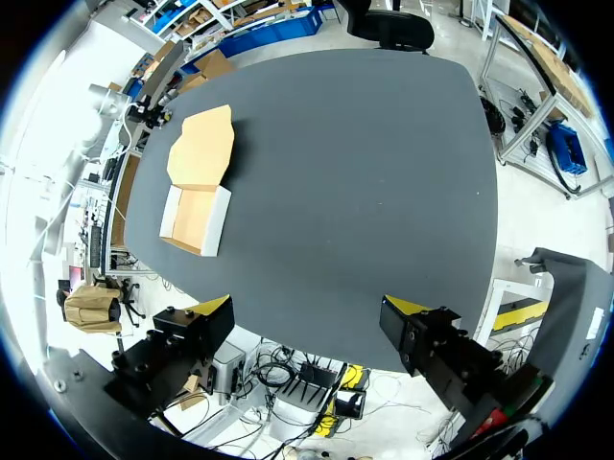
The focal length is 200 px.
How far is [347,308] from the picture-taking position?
0.294 meters

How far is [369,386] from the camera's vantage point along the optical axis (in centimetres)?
90.0

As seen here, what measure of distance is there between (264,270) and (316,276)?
3.79 inches

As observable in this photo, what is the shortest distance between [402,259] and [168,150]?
0.753 metres

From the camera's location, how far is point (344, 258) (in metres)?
0.306

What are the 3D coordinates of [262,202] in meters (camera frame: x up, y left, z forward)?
(0.052, 0.087, 0.368)

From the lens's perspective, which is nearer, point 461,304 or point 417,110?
point 461,304

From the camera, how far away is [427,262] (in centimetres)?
26.3

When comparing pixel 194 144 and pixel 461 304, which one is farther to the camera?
pixel 194 144

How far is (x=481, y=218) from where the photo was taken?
9.35 inches

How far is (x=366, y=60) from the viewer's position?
1.103 ft

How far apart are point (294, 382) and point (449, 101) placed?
1.334 meters

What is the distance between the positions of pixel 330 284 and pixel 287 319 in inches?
3.97

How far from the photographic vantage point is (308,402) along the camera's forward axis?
2.471 ft

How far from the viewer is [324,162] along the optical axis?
33.7cm

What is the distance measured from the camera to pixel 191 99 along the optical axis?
0.557 m

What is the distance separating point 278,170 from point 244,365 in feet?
3.952

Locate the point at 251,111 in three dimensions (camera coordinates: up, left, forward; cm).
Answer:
(29.0, 14.0, 41.8)

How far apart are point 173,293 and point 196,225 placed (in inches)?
61.78

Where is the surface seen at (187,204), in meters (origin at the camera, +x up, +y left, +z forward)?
(0.066, 0.310, 0.447)

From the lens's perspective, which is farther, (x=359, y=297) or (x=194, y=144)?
(x=194, y=144)

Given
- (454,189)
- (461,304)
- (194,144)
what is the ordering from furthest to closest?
(194,144) → (454,189) → (461,304)

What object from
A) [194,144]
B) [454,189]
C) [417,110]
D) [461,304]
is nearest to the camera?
[461,304]
